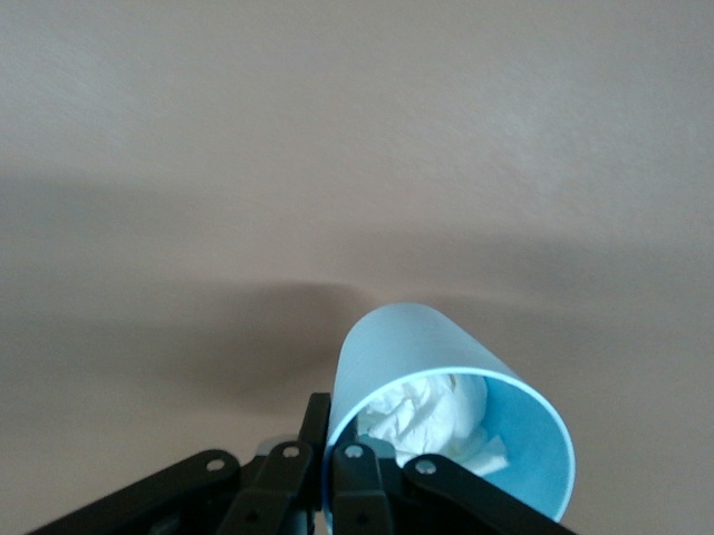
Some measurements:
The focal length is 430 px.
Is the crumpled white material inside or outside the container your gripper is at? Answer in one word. Inside
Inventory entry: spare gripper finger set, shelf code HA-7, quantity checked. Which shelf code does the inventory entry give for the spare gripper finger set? The entry gives the shelf code as HA-7.
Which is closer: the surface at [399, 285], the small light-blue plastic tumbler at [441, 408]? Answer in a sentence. That would be the small light-blue plastic tumbler at [441, 408].
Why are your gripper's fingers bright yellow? The gripper's fingers aren't yellow; they are black.
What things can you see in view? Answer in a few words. Light-blue cup, crumpled white material, black gripper, plain pale surface
